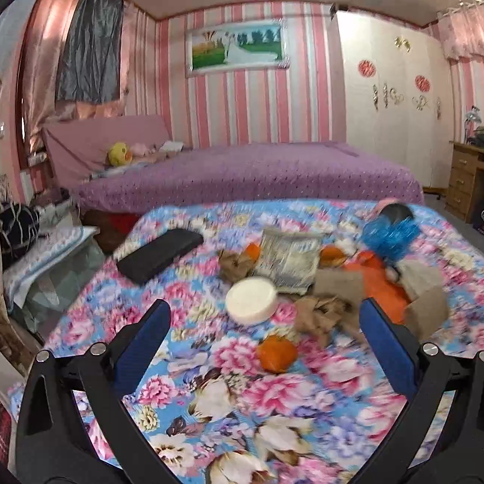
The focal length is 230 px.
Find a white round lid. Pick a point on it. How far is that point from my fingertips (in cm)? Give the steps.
Where the fingertips would meet: pixel (262, 297), depth ~ 13.1 cm
White round lid: pixel (252, 299), depth ~ 24.7 cm
Forward = object depth - fingertip depth = 24.7 - 13.1 = 11.6 cm
Right of the fingertips ~ -1.2 cm
Down from the fingertips ~ 3.4 cm
Distance = sqrt(forward**2 + right**2 + down**2) = sqrt(11.6**2 + (-1.2)**2 + 3.4**2) = 12.1 cm
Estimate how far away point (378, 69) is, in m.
1.777
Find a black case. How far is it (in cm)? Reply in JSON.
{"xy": [150, 259], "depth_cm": 33.2}
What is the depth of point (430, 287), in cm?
23.2
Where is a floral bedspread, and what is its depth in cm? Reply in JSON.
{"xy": [221, 420], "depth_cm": 14.0}
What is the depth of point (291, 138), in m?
2.780
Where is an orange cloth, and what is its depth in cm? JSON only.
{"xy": [390, 296], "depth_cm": 24.4}
